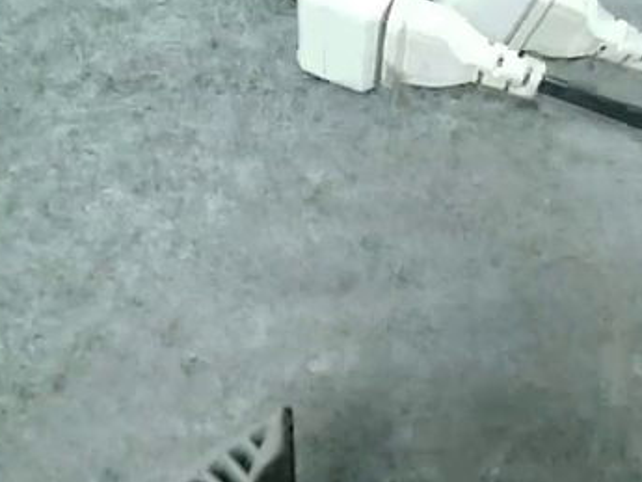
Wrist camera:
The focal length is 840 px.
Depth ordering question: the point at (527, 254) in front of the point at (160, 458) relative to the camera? nope
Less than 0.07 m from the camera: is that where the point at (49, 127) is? nope
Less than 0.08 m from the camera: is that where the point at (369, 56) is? nope
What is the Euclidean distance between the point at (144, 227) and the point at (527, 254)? 0.079 m
